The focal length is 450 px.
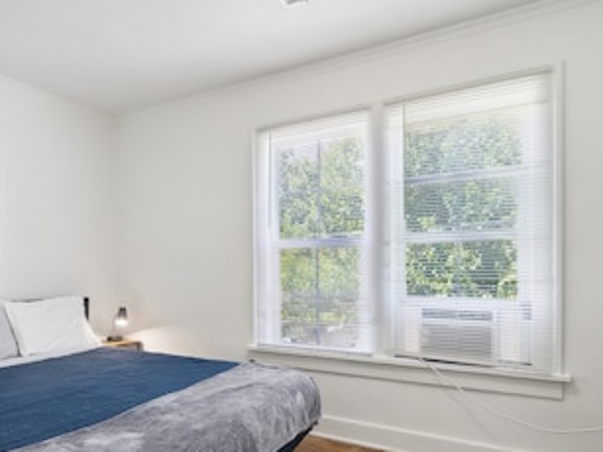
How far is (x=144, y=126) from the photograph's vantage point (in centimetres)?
423

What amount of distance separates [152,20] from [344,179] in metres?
1.61

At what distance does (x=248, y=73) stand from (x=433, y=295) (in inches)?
84.3

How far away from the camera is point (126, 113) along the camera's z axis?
4.34m

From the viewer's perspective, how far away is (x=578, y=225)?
9.03ft

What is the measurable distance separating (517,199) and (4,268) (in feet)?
11.8

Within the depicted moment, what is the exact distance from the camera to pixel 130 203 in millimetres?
4232

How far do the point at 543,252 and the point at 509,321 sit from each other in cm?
44

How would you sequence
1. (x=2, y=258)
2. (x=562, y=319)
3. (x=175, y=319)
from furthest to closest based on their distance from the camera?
(x=175, y=319) > (x=2, y=258) > (x=562, y=319)

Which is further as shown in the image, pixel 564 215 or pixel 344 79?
pixel 344 79

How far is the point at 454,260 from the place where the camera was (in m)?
3.00

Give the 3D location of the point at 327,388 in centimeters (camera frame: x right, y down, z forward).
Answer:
(17, 122, 327)

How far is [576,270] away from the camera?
8.95 ft

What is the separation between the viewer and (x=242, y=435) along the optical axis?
1808 mm

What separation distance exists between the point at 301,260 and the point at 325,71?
1.38m

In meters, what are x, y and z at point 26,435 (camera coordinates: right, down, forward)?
(-1.01, 0.76, 1.44)

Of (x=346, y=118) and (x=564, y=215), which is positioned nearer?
(x=564, y=215)

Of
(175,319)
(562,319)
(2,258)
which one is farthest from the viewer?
(175,319)

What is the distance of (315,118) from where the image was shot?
11.6ft

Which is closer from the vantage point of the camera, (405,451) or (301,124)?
(405,451)

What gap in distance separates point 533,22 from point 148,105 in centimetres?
297

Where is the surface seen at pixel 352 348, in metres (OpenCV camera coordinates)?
(0.34, 0.91, 3.26)

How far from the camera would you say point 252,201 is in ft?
11.9
